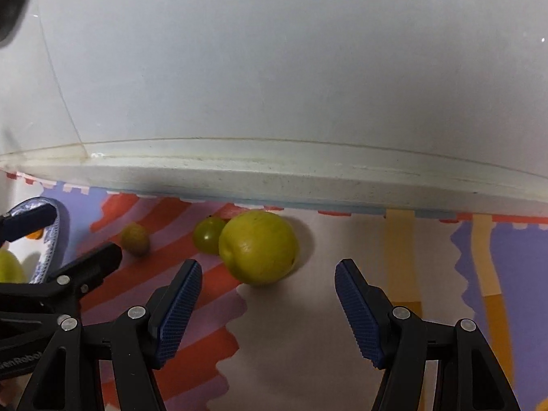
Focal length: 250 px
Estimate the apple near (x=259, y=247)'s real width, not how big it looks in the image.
4.8 cm, roughly.
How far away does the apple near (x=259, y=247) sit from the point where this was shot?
About 13.9 cm from the camera.
